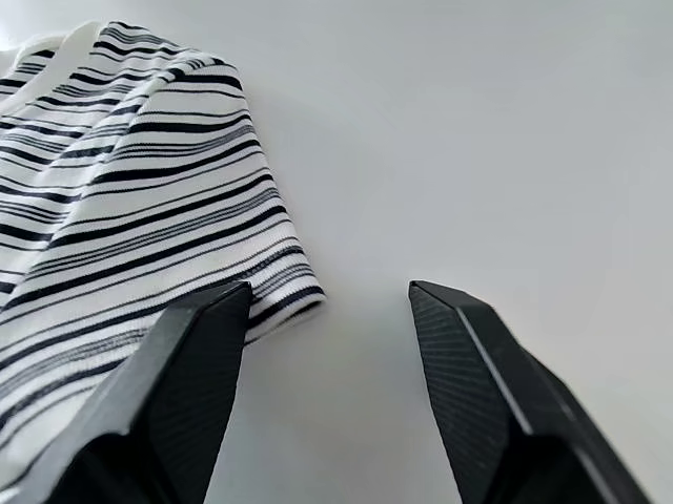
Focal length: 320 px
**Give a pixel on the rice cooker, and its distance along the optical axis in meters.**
I don't see the rice cooker anywhere in the frame.

**Is there a sleeve hem in view?**
yes

